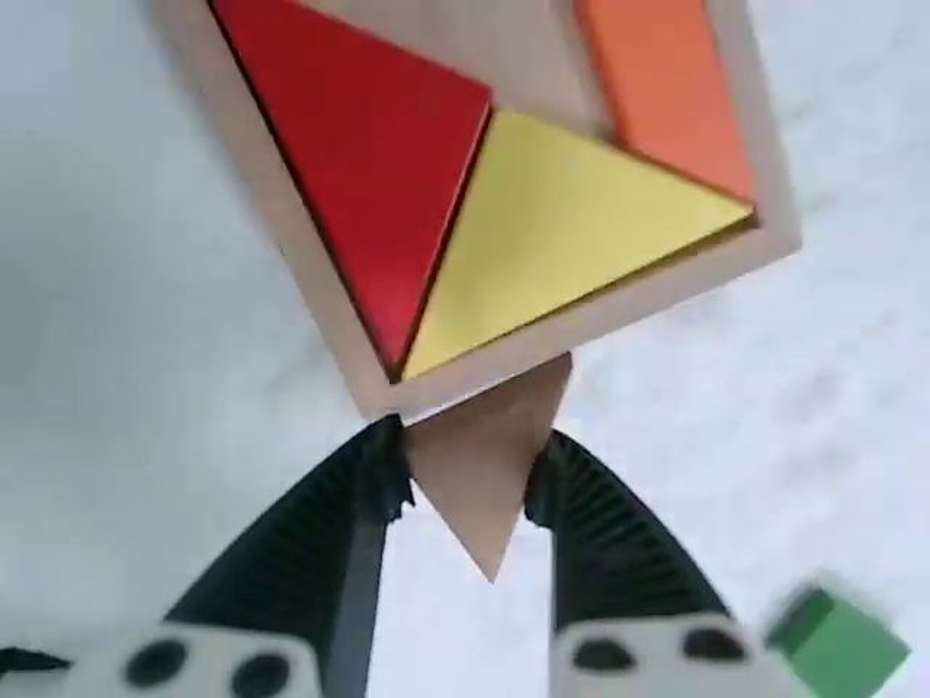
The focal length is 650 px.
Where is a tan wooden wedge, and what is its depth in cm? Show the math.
Position in the image: (487, 503)
Opposite edges: (415, 424), (531, 467)
Apparent span = sqrt((531 - 415)**2 + (467 - 424)**2) = 124 px
Physical span ~ 2.5 cm
Distance = focal length * physical span / apparent span = 650 * 2.5 / 124 = 13.1 cm
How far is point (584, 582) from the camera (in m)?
0.088
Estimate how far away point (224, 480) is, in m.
0.176
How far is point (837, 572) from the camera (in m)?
0.205
